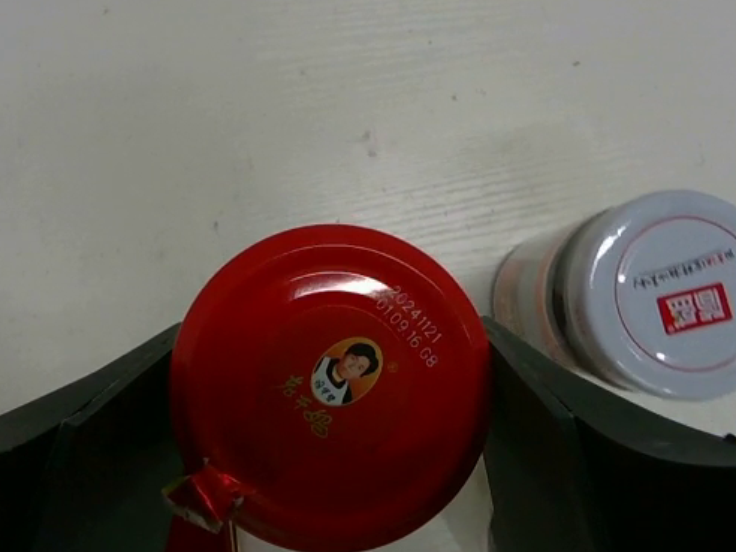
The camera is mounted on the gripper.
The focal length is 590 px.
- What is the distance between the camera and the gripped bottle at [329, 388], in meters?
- 0.114 meters
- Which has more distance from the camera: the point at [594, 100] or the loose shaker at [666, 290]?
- the point at [594, 100]
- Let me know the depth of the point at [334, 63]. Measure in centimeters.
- 26.4 centimeters
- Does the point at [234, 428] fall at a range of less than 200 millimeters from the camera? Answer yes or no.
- yes
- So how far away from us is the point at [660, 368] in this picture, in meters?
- 0.167 meters
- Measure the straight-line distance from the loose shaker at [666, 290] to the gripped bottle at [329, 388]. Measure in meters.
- 0.109 meters
